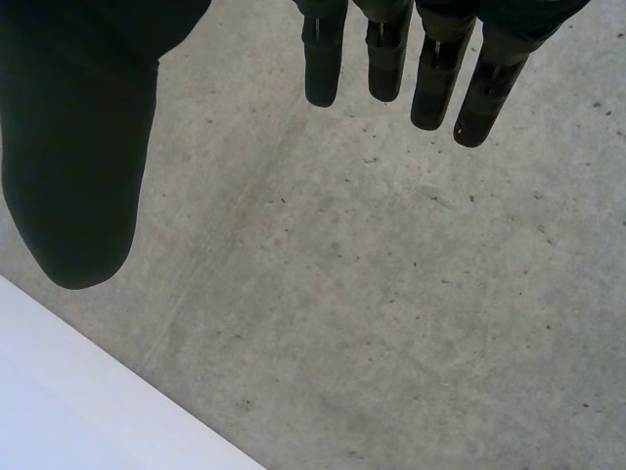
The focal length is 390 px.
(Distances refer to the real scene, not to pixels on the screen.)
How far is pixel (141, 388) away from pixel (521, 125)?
about 82.6cm
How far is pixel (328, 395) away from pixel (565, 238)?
about 48.7cm
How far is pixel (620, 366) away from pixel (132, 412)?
about 80.0cm
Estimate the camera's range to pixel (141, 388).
about 69.6cm
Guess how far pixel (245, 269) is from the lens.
about 71.8cm
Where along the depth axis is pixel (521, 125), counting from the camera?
about 67.1cm
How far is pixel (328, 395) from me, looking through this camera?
about 67.7cm
